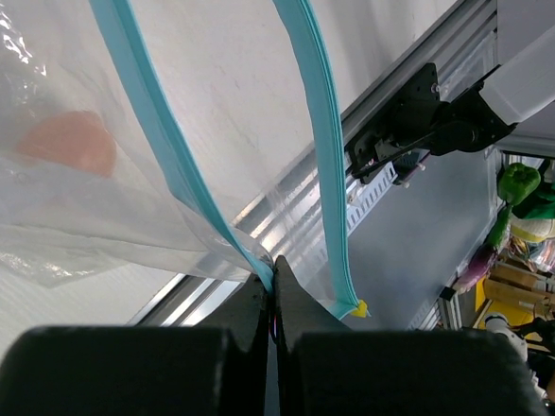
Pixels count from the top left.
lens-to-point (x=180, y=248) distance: 0.344m
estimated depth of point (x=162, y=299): 0.348m
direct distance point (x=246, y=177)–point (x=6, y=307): 0.226m
